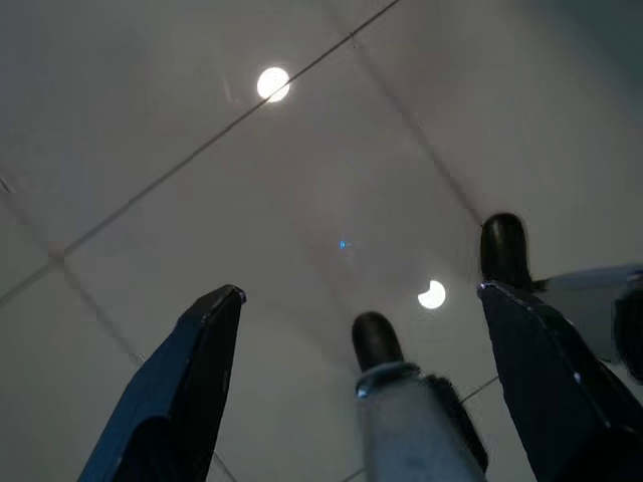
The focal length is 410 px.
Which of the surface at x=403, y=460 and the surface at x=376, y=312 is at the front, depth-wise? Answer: The surface at x=403, y=460.
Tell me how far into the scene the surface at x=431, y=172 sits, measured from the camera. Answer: 63.2 cm.
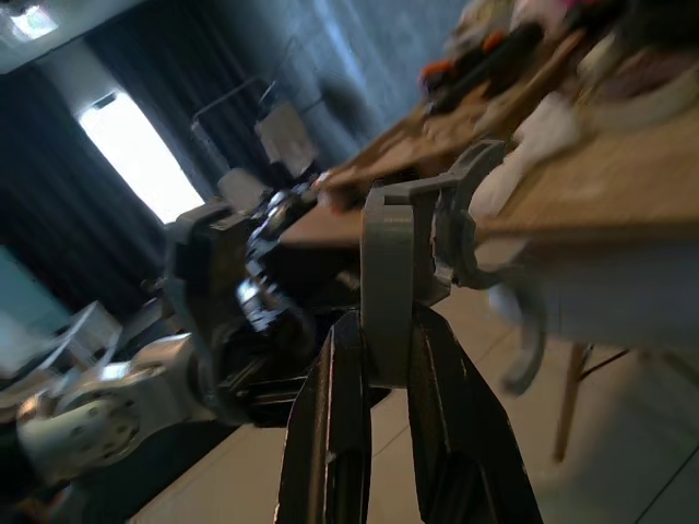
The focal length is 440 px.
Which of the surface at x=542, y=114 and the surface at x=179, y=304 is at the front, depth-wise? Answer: The surface at x=179, y=304.
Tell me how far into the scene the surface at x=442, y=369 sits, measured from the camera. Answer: 7.7 cm.
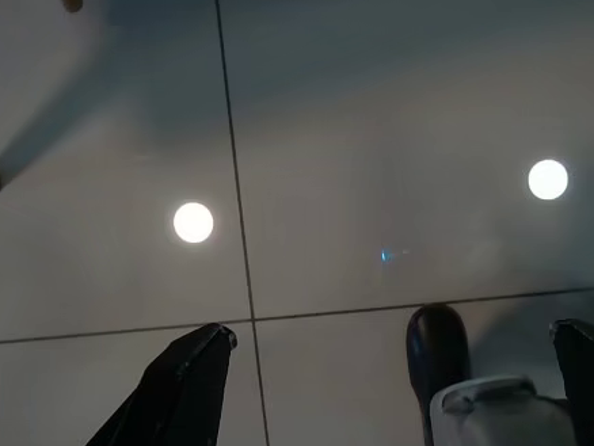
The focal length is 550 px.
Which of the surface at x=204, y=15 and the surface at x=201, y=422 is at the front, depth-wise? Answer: The surface at x=201, y=422.
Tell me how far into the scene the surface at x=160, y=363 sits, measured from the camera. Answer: 9.1 cm.
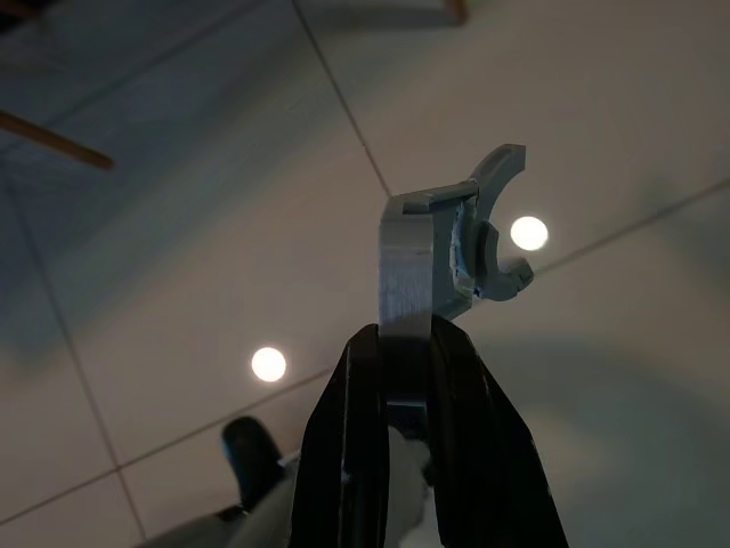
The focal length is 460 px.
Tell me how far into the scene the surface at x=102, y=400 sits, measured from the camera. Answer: 72.6 cm.
